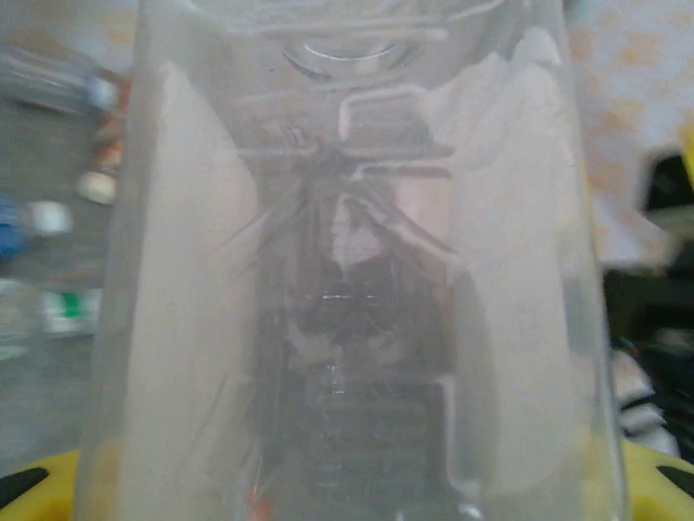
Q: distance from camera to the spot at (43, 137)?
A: Roughly 461 millimeters.
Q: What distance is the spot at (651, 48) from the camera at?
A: Roughly 609 millimeters from the viewpoint.
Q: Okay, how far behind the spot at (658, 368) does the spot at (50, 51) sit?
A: Looks like 262 millimeters.
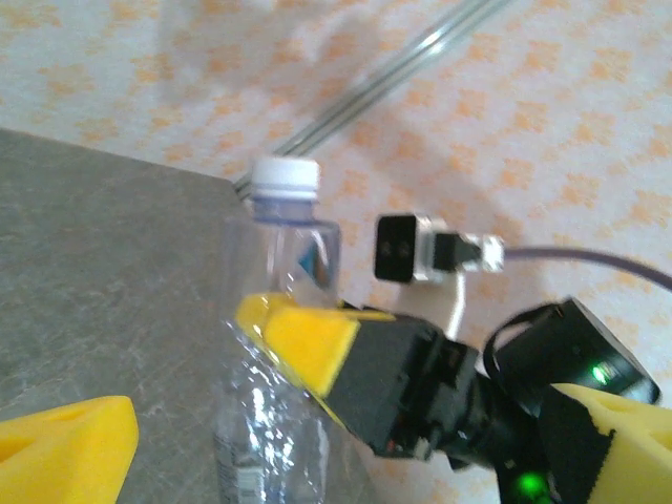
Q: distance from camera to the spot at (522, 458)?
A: Roughly 260 millimeters.
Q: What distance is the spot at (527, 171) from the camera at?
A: Roughly 654 millimeters from the viewpoint.
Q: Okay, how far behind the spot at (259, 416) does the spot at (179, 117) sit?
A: Looks like 420 millimeters.
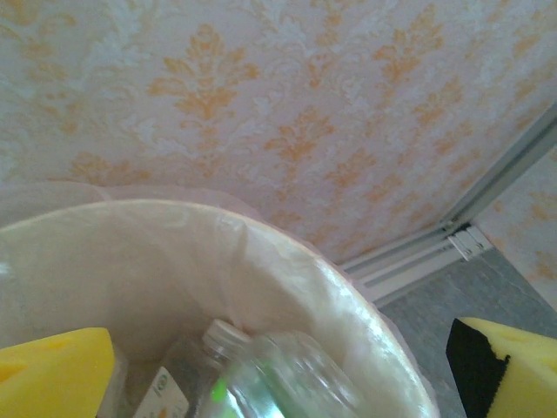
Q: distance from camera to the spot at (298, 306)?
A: Roughly 215 millimeters.
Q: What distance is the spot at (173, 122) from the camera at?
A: Roughly 189 millimeters from the viewpoint.
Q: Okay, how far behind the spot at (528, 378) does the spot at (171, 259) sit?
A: Looks like 154 millimeters.
